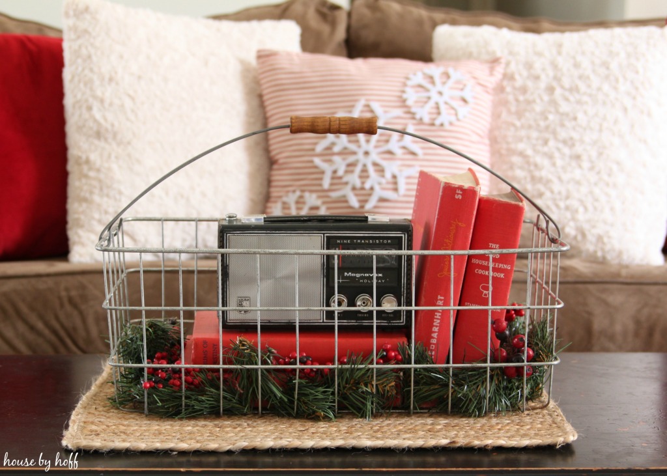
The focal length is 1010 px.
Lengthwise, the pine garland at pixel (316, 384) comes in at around 47 cm.
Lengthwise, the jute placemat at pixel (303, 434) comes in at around 53 cm.
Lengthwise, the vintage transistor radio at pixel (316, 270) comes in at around 21 cm.
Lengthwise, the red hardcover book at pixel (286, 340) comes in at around 24 cm.
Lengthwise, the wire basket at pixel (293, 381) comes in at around 49 cm.
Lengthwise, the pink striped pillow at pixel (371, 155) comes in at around 43 cm.
